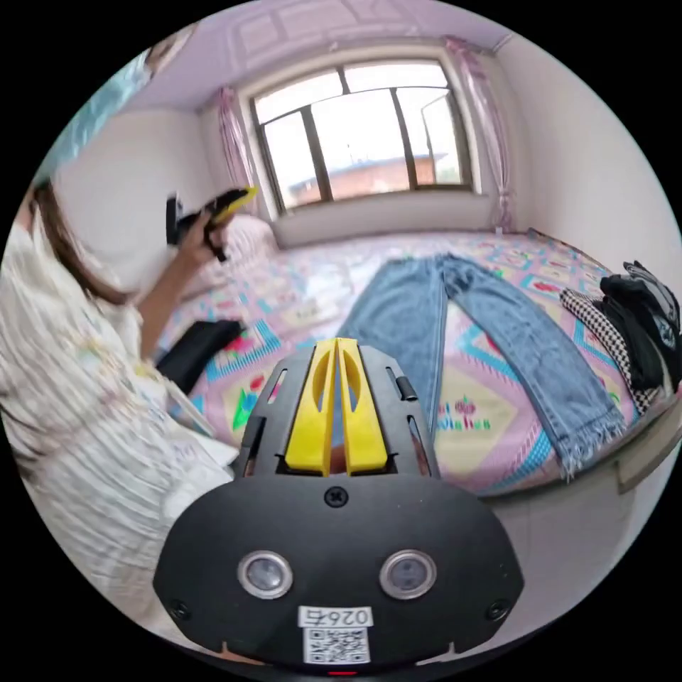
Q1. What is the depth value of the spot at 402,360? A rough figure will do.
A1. About 0.42 m from the camera.

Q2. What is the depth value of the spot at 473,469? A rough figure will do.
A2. About 0.23 m from the camera.

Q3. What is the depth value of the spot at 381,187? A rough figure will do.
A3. About 1.68 m from the camera.

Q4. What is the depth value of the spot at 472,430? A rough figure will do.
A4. About 0.27 m from the camera.

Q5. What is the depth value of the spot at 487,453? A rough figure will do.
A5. About 0.23 m from the camera.

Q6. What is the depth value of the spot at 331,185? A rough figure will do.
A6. About 1.79 m from the camera.

